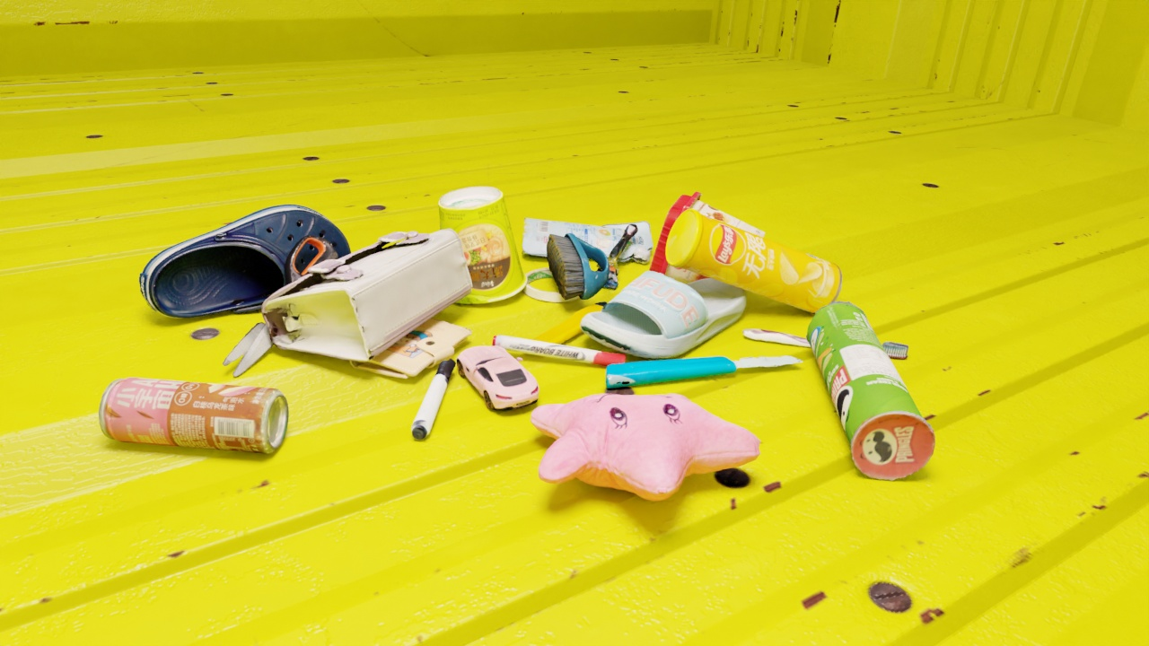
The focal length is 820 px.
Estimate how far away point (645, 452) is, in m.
0.659
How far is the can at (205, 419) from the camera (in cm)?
72.6
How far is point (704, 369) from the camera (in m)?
0.875
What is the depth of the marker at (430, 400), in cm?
80.7
